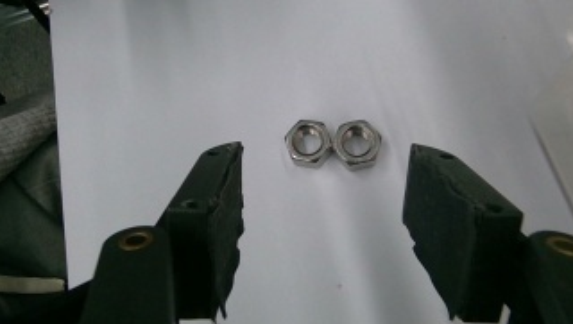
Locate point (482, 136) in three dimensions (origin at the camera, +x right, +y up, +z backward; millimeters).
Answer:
(94, 12, -186)

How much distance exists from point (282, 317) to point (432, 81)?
0.137m

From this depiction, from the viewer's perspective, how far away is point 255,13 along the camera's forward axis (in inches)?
8.90

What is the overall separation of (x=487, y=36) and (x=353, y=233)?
0.124 m

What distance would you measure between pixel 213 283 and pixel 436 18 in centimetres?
19.1

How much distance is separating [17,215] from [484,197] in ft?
1.118

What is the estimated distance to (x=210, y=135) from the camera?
0.210 m

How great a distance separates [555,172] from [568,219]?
0.83 inches

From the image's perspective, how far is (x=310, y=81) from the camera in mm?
208

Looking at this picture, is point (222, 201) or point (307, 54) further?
point (307, 54)

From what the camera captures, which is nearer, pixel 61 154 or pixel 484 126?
pixel 484 126

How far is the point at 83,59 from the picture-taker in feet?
0.780

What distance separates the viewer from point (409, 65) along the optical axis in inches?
7.93

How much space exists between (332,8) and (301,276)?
0.147 metres

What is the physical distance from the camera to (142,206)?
0.206 metres

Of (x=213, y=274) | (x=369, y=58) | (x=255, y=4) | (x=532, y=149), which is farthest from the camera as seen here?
(x=255, y=4)

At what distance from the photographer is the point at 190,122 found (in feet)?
0.702

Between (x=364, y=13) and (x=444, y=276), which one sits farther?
(x=364, y=13)

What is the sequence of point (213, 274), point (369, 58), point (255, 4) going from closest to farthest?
point (213, 274) < point (369, 58) < point (255, 4)

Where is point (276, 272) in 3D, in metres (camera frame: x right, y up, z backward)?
(-0.005, -0.052, -0.186)

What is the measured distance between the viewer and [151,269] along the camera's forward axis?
61 millimetres

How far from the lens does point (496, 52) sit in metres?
0.195

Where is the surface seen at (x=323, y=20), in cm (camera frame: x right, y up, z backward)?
(2.1, 8.0, -21.7)
